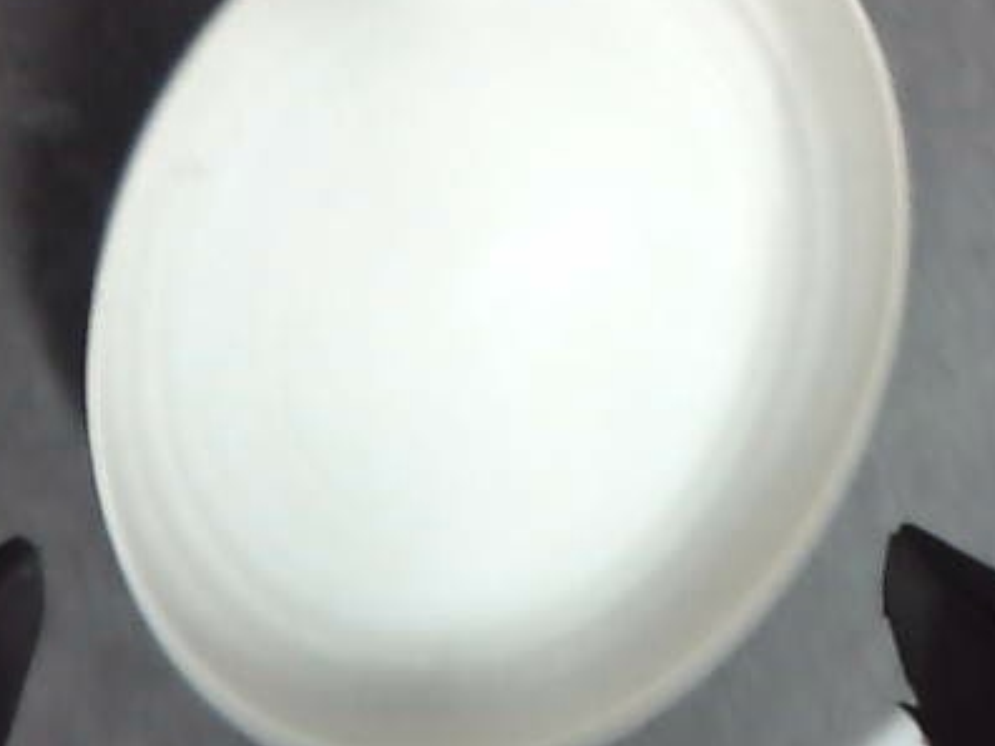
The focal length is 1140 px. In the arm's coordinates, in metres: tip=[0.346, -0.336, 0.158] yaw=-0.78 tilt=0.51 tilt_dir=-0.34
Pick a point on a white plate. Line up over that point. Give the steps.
White plate: pixel (496, 302)
Spot straight below the gripper: (203, 357)
Gap right in the picture: about 0.067 m
Gap up in the picture: about 0.007 m
Picture right, in the arm's axes = (cos(yaw), sin(yaw)) = (cos(-0.78), sin(-0.78)) = (0.711, -0.703)
Picture up, in the arm's axes = (-sin(yaw), cos(yaw)) = (0.703, 0.711)
Move = gap right * picture right + gap up * picture up = 0.067 * (0.711, -0.703) + 0.007 * (0.703, 0.711) = (0.053, -0.042) m
Goal = tip + move = (0.346, -0.336) + (0.053, -0.042) = (0.399, -0.378) m
Distance to move = sqrt(0.053^2 + (-0.042)^2) = 0.068 m
Already lined up (within 0.02 m)? 0.068 >= 0.02, so no
